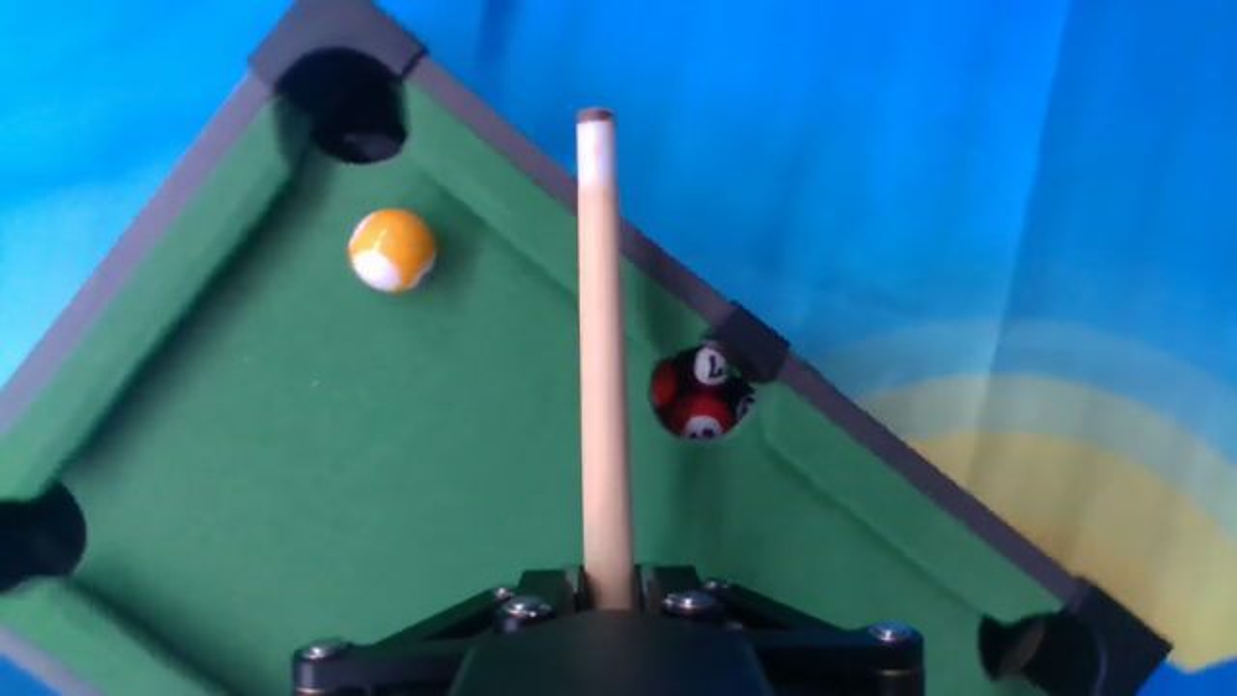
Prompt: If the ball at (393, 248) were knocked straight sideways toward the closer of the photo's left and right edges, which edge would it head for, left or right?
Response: Left.

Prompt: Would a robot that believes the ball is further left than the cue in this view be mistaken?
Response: No.

